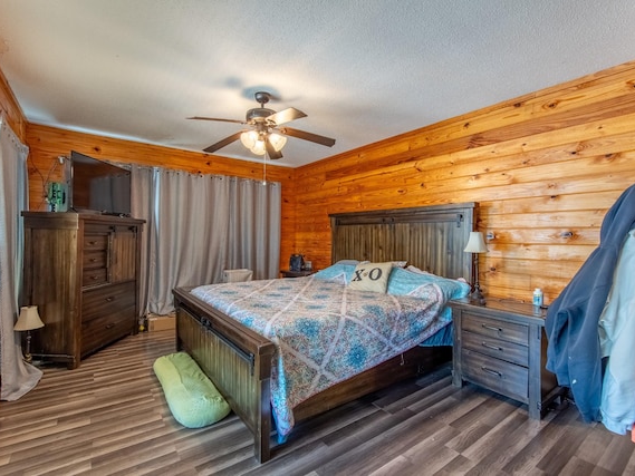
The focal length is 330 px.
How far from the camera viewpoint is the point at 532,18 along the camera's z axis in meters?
1.82

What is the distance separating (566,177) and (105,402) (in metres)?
3.89

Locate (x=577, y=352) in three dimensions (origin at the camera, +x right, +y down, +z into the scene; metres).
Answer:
(1.38, 0.61, 1.73)

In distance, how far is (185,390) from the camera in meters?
2.33

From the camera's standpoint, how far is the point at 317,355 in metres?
2.06

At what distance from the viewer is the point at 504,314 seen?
7.97 feet

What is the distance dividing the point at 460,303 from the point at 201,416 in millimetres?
2115

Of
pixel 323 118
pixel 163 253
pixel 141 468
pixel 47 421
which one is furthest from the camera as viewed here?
pixel 163 253

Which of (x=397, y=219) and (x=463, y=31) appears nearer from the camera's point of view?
(x=463, y=31)

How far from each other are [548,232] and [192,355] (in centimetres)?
321

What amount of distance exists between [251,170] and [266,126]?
272 cm

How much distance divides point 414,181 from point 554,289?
1732 mm

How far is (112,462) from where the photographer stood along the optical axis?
1.78m

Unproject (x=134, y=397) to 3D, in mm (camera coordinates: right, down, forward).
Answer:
(-1405, 1224, 2510)

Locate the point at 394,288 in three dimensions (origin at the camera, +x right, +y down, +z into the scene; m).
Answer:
(0.74, 0.48, 3.15)

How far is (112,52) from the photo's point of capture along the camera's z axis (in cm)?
219

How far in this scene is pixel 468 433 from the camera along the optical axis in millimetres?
2090

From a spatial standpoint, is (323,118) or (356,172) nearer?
(323,118)

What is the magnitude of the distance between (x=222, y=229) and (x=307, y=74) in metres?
3.00

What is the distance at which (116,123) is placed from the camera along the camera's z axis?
359 centimetres

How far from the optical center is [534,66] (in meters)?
2.33

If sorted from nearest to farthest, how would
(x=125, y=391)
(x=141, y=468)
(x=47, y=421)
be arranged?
1. (x=141, y=468)
2. (x=47, y=421)
3. (x=125, y=391)

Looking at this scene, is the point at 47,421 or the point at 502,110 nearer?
the point at 47,421
